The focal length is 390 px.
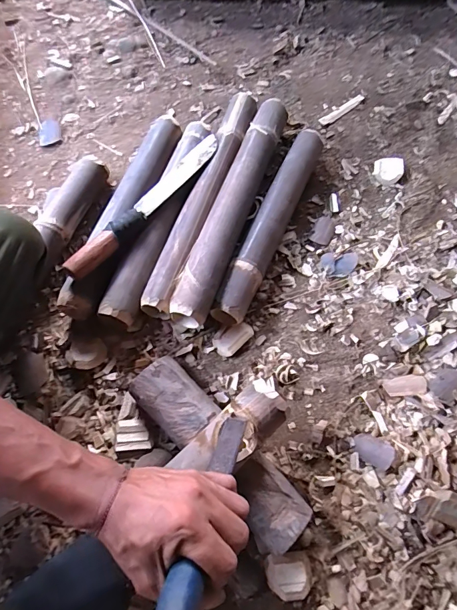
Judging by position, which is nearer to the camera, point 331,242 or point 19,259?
point 19,259

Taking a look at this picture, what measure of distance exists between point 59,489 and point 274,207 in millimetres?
491

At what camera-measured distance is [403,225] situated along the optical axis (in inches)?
26.75

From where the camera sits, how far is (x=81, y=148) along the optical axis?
732 mm

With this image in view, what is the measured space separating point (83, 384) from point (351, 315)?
0.412 meters

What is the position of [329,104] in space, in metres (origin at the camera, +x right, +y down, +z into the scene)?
(0.205, -0.406, 0.785)

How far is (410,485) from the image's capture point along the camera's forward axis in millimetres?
484

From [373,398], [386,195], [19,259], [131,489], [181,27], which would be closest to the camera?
[131,489]

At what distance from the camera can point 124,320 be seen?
0.555m

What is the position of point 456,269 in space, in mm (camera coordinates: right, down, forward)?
(372, -57, 632)

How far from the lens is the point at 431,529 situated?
0.475 m

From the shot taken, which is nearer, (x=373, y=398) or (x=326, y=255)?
(x=373, y=398)

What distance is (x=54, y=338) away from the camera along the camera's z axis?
1.905 ft

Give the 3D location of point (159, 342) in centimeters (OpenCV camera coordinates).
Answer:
(-10.3, 5.5, 57.8)

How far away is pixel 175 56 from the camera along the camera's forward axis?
831 millimetres

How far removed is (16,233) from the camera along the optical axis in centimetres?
46.9

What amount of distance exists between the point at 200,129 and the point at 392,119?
0.391 m

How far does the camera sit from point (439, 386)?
0.527 m

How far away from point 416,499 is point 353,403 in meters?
0.133

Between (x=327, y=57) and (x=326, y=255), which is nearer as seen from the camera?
(x=326, y=255)

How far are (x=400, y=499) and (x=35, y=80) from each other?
965 mm

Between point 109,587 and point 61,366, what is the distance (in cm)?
29.9

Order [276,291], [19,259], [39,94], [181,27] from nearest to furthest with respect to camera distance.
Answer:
[19,259] < [276,291] < [39,94] < [181,27]
